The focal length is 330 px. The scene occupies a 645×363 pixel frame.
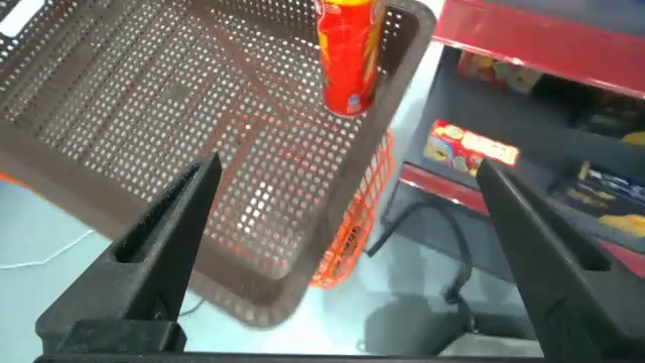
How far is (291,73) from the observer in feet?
1.329

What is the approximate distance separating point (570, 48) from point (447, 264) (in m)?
0.802

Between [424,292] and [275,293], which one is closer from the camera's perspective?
[275,293]

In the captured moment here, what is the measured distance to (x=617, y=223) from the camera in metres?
0.570

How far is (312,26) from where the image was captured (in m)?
0.408

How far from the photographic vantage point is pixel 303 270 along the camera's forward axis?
0.879 ft

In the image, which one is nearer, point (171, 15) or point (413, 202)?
point (171, 15)

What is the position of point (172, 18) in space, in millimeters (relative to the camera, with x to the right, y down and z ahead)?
(-206, -230, 452)

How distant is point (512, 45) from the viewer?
27.3 cm

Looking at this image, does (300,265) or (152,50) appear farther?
(152,50)

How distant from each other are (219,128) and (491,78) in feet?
1.793

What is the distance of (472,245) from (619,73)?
0.733 m

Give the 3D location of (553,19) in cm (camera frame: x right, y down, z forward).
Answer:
(17.6, -12.7, 25.1)

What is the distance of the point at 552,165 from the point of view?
61.5cm

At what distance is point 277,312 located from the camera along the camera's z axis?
25.8cm

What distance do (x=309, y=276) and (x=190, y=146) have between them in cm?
22.5

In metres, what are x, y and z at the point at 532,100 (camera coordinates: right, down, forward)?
(0.423, -0.172, 0.662)

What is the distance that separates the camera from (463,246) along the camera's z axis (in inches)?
36.03

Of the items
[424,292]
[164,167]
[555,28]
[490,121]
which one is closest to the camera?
[555,28]

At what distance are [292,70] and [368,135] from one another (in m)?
0.160

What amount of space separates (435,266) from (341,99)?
0.774 meters

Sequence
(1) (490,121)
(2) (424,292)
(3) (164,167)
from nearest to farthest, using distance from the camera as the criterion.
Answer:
(3) (164,167)
(1) (490,121)
(2) (424,292)

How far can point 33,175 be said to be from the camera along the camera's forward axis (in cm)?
32.2
